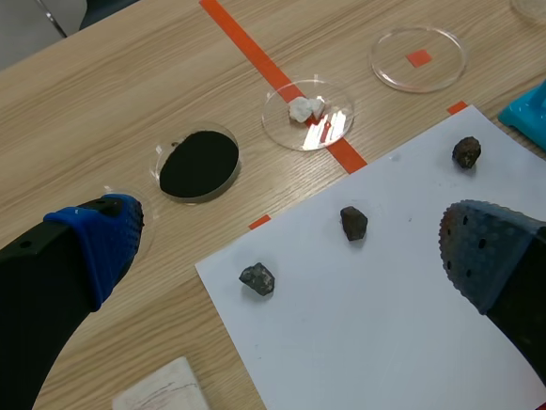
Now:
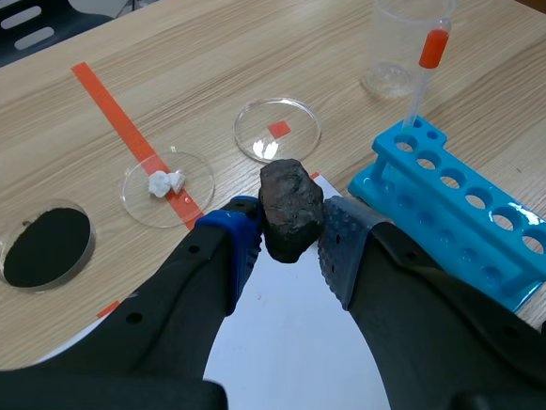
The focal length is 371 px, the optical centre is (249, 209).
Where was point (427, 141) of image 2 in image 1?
out of view
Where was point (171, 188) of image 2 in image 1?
[312, 113]
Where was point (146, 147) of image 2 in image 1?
[280, 75]
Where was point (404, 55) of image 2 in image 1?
out of view
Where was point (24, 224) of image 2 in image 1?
[173, 144]
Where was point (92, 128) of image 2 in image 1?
[226, 58]
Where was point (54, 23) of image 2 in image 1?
out of view
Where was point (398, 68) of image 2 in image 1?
out of view
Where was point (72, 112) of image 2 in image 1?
[206, 43]
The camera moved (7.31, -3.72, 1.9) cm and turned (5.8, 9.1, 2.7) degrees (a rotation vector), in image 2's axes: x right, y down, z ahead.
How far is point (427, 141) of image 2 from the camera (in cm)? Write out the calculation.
Match in image 1: out of view, so can't triangulate
Estimated depth: about 28.5 cm
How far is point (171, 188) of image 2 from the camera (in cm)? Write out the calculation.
Match in image 1: (312, 113)
Lens distortion: small
Corrected for the turn = (312, 113) rotated by (-5.8, -9.1, -2.7) degrees = (248, 152)
Shift in x = 248 - 171 = 77 px
Pixels from centre = 248 - 249 = -1 px
Depth = (focal length * move right - pixels from centre * move ahead) / shift = (371 * 7.31 - (-1) * 1.9) / 77 = (2712.01 - (-1.9)) / 77 = 2713.91 / 77 = 35.2 cm
